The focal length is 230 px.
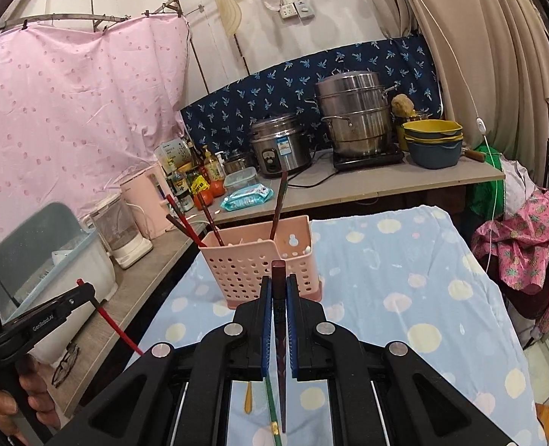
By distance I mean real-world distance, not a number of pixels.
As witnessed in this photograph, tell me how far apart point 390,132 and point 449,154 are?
26.2cm

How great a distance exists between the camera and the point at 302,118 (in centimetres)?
115.7

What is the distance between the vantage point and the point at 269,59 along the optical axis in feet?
3.60

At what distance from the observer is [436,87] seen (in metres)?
0.77

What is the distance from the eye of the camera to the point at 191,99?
4.277 feet

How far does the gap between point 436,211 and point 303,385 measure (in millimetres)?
531

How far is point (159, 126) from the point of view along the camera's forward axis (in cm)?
112.1

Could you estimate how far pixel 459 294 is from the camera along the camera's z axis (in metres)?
0.29

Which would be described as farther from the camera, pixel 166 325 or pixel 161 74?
pixel 161 74

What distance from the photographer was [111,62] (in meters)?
0.75

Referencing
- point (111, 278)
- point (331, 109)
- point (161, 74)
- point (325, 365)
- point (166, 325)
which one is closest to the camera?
point (325, 365)

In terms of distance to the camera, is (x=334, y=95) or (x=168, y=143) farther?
(x=168, y=143)

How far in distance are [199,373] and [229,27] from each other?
1.31 metres

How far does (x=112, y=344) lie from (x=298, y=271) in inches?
17.17

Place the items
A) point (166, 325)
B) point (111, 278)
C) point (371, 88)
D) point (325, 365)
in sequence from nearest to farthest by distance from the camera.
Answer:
1. point (325, 365)
2. point (166, 325)
3. point (111, 278)
4. point (371, 88)

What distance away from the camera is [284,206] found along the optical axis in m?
0.76

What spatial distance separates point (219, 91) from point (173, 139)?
39.4cm

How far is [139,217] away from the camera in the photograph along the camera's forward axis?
2.482 feet

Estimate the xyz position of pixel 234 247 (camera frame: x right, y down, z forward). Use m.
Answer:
(-0.062, 0.038, 0.361)

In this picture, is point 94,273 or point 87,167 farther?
point 87,167

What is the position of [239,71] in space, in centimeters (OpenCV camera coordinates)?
(-20.9, -89.0, 116.5)

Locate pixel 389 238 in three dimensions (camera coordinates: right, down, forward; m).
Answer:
(0.259, 0.035, 0.485)

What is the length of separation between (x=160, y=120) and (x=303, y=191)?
91.7 cm
